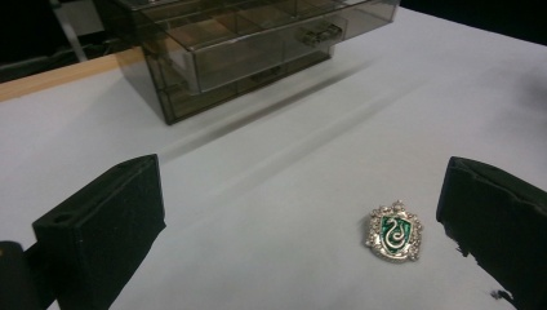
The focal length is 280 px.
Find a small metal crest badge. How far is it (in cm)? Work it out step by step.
Pixel: (394, 240)
Edges: (390, 260), (398, 201)
Apparent size = sqrt((398 - 390)^2 + (260 - 201)^2) = 60 px
Actual size ≈ 3.9 cm
Depth = focal length * actual size / apparent size = 280 * 3.9 / 60 = 18.2 cm
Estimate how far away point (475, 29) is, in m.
0.450
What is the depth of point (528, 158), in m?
0.241
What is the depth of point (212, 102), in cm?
28.9
